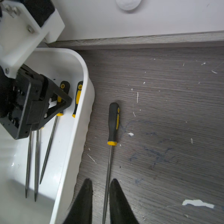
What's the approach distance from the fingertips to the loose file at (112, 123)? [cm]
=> 9.7 cm
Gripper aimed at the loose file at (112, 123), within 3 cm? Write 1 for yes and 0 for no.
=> 1
